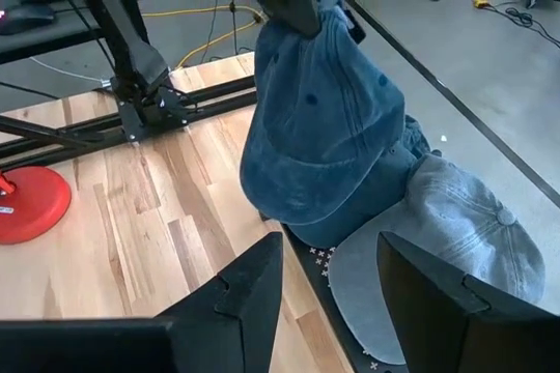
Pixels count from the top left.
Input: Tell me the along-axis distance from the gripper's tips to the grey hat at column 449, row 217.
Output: Estimated 21 centimeters.
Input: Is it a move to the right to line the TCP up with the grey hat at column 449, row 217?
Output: Yes.
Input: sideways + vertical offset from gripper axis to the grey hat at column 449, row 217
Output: It's 14 centimeters right and 9 centimeters down.
